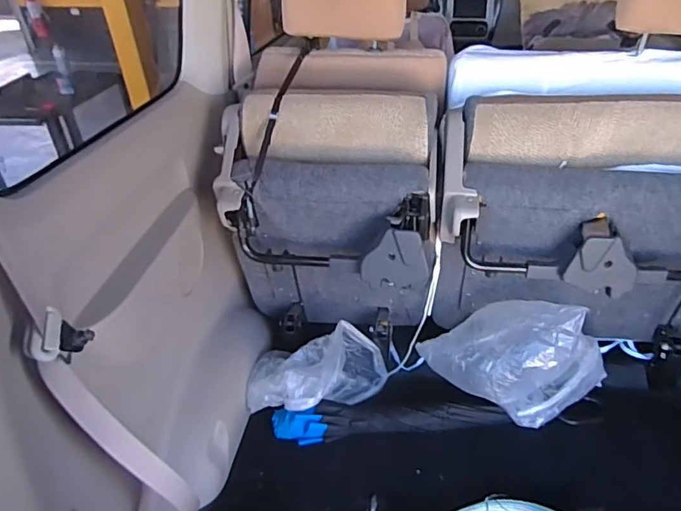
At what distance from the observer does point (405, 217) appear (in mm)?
1048

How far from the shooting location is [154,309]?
96.4cm

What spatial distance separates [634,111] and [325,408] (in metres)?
0.932

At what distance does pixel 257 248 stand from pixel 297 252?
0.096 m

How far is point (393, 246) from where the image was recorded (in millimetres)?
1031

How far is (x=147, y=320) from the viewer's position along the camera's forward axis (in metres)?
0.950

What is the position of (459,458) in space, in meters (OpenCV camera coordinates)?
(0.279, 0.476, 1.127)

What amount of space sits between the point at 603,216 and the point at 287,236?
2.226 feet

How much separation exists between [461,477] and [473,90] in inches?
35.55

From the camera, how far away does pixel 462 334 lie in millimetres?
1196

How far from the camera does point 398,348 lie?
1.389 meters

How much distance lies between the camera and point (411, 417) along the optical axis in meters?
1.166

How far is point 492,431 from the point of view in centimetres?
115.7

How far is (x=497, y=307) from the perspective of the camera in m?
1.204

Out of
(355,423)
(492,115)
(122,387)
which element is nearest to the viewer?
(122,387)

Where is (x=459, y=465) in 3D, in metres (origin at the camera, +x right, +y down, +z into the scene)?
(0.278, 0.489, 1.118)

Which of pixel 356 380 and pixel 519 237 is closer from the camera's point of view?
pixel 519 237

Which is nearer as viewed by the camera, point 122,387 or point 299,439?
point 122,387

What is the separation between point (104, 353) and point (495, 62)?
3.361ft

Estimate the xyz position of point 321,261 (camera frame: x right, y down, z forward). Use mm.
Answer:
(-40, 16, 1128)

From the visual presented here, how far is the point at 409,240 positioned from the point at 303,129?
35.8 cm

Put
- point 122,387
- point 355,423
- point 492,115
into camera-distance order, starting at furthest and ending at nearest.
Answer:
point 355,423
point 492,115
point 122,387

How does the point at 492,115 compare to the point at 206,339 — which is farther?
the point at 206,339
